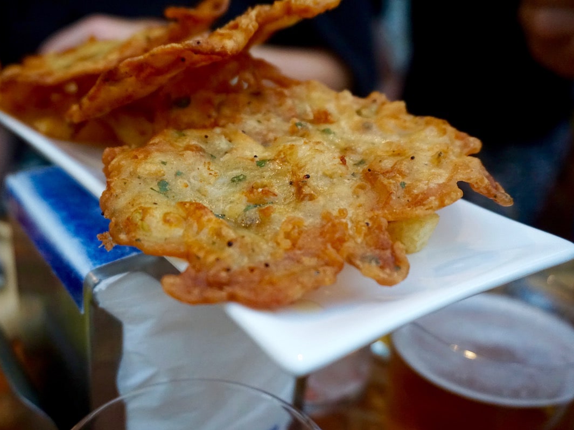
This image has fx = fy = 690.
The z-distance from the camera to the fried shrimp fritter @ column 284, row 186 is 25 cm.
